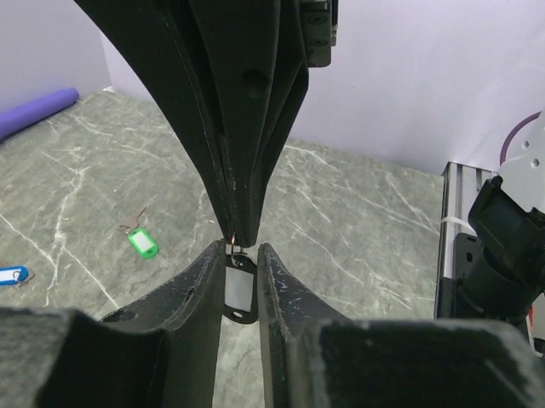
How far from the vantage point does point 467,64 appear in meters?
0.54

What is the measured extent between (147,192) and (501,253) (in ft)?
1.39

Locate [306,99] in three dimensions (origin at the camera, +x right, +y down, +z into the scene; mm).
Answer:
(61, -186, 660)

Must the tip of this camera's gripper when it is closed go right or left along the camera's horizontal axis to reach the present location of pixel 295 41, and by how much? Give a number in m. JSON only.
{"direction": "right", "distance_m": 0.020}

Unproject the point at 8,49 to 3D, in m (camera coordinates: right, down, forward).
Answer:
(-0.432, -0.253, 0.577)

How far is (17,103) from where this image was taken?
0.62m

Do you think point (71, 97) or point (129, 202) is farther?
point (71, 97)

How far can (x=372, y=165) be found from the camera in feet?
2.01

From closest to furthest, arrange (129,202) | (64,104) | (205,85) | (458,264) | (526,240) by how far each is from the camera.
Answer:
(205,85), (526,240), (458,264), (129,202), (64,104)

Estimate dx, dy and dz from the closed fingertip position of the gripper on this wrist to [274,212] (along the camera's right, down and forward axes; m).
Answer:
(0.015, -0.006, 0.351)

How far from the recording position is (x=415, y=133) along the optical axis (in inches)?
24.64

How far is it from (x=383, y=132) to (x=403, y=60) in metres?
0.12

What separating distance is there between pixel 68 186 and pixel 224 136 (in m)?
0.48

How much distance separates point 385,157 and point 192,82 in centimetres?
61.0

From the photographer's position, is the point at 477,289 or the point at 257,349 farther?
the point at 477,289

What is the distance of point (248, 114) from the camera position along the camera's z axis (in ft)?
0.36

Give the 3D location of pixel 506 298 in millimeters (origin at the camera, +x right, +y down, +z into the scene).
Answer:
(224, 91, 359)

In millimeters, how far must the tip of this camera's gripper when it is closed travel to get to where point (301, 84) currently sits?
74

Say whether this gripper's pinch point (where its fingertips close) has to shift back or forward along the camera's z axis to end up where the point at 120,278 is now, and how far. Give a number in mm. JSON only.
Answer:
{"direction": "forward", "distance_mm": 247}

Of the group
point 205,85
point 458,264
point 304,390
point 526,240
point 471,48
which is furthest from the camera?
point 471,48

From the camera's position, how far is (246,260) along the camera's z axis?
16.0 centimetres

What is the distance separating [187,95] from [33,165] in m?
0.55

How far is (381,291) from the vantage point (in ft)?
1.35

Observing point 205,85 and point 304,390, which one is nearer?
point 304,390

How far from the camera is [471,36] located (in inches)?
20.44

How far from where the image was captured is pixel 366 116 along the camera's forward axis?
2.093ft

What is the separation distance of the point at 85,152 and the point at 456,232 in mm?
563
